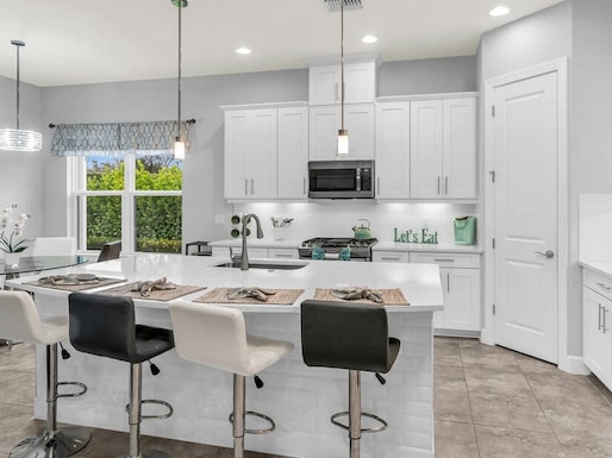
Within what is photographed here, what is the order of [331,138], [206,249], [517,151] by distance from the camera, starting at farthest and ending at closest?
1. [206,249]
2. [331,138]
3. [517,151]

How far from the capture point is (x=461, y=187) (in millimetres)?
4487

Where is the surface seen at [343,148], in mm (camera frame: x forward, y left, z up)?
(3130, -268, 575)

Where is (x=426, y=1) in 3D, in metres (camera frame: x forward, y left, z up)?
(3.47, -0.97, 1.83)

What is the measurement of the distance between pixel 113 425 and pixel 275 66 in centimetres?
402

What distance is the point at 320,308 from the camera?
180 cm

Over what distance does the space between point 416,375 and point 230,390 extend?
1.01m

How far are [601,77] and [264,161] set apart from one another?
132 inches

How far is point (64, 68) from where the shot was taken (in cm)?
542

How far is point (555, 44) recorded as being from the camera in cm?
346

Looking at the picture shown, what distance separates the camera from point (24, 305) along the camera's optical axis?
7.34 ft

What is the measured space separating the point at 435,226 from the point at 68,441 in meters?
3.78

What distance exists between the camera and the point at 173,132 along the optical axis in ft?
19.0

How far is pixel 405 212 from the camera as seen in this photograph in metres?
5.00

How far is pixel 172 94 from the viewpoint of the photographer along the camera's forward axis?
19.2 ft

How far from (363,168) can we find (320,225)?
944mm

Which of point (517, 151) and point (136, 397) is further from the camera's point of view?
point (517, 151)

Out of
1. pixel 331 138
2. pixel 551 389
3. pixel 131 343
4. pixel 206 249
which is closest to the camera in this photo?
pixel 131 343

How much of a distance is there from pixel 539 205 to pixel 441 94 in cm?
155

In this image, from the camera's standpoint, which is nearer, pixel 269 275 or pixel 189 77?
pixel 269 275

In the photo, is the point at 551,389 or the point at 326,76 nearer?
the point at 551,389

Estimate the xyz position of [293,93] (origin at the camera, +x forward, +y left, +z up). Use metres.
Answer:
(5.36, 0.15, 1.65)

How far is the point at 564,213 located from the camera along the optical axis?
11.3ft
